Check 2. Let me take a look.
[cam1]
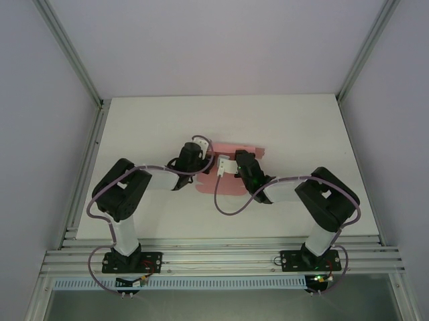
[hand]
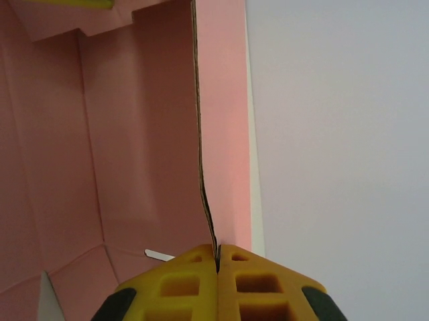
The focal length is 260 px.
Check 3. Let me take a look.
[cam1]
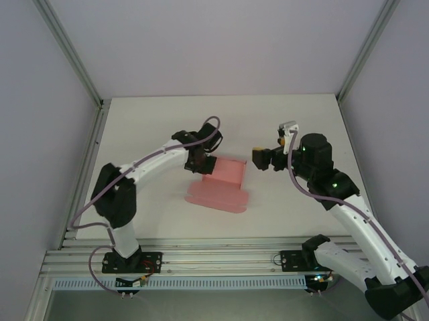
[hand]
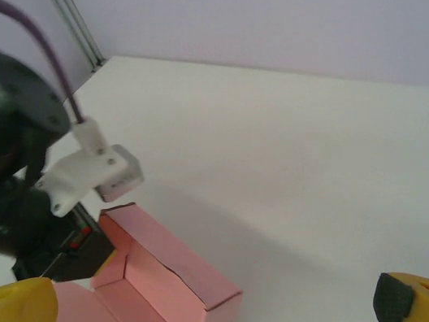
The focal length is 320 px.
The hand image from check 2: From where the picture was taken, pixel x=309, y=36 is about 40.4 cm away.
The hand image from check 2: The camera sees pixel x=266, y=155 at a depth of 48.1 cm.
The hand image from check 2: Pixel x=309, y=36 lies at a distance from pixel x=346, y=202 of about 27.8 cm.
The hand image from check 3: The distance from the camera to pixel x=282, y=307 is 35.2 cm.
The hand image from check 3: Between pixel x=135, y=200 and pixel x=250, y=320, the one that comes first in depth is pixel x=250, y=320.
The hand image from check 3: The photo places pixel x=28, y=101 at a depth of 17.8 cm.
